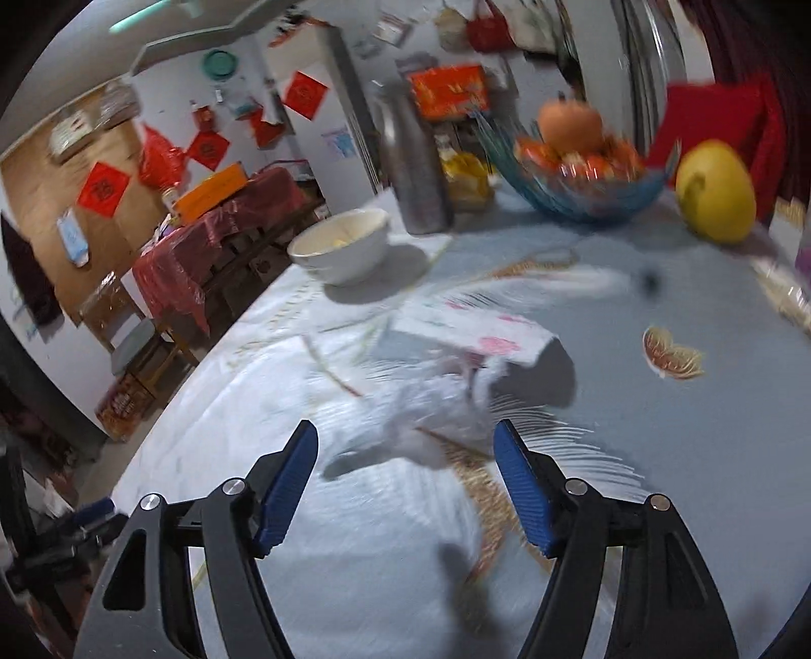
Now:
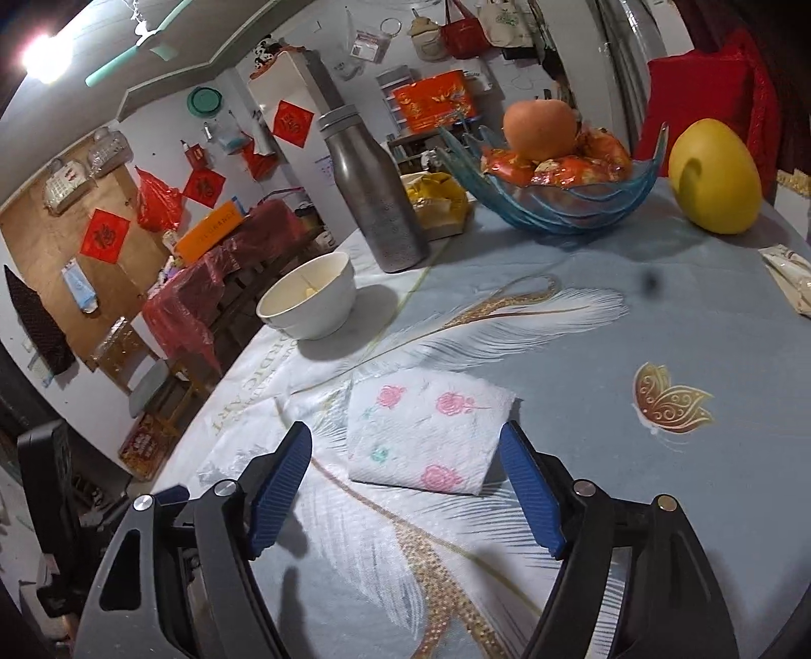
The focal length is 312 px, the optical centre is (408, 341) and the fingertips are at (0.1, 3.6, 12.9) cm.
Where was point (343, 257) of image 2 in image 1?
[380, 213]
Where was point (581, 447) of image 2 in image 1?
[603, 385]
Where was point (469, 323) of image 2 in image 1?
[501, 279]
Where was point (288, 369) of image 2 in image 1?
[314, 311]
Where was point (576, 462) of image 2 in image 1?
[599, 395]
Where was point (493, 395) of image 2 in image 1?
[527, 338]
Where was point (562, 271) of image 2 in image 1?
[580, 249]
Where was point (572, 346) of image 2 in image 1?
[591, 307]
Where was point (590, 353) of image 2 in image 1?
[606, 314]
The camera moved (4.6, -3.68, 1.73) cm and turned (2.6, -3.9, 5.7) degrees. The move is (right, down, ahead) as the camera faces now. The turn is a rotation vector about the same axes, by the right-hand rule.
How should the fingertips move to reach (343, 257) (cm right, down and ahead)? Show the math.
Match in image 1: (380, 213)
Lens distortion: small
Without the rotation = (380, 213) rotated by (-2.6, 3.9, -5.7) degrees = (390, 232)
Parallax in x = 390 − 343 = 47 px
Pixels from centre = 390 − 408 = -18 px
Depth = (focal length × move right − pixels from centre × move ahead) ÷ parallax = (312 × 4.6 − (-18) × 1.73) ÷ 47 = (1435.2 − (-31.14)) ÷ 47 = 1466.34 ÷ 47 = 31.2 cm
Right of the camera ≈ -6.8 cm
Down from the camera ≈ -8.9 cm
From the fingertips = (right, down, depth) − fingertips = (-6.8, -8.9, 31.2) − (0.1, 3.6, 12.9) = (-6.9, -12.5, 18.3) cm
If I closed now, would that point be between the fingertips? no
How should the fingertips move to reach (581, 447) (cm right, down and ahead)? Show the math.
Match in image 1: (603, 385)
Lens distortion: too large to triangulate
Estimated depth ≈ 14.4 cm
Right of the camera ≈ 9.5 cm
Down from the camera ≈ 5.8 cm
From the fingertips = (right, down, depth) − fingertips = (9.5, 5.8, 14.4) − (0.1, 3.6, 12.9) = (9.4, 2.2, 1.5) cm
If I closed now, would that point be between the fingertips? no
